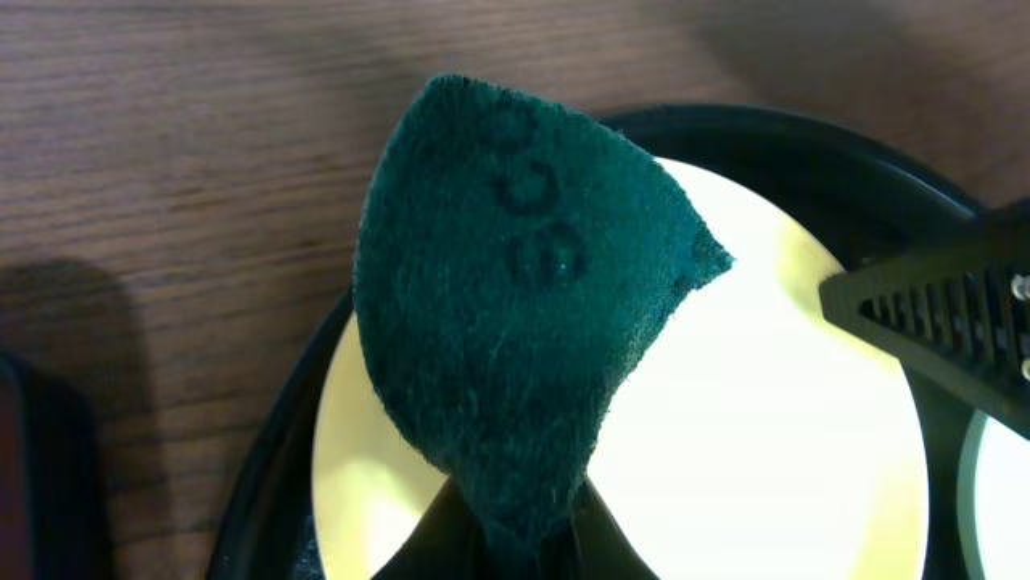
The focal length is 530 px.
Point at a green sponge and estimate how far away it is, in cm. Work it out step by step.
Pixel: (538, 248)
Endpoints: (409, 442), (604, 129)
Apparent size = √((604 − 409)² + (442 − 129)²) = 369 px
Physical size ≈ 5.0 cm
Depth = focal length × physical size ÷ apparent size = 530 × 5.0 ÷ 369 = 7.2 cm
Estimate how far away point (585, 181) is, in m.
0.070
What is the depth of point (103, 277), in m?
0.159
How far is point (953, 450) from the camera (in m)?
0.201
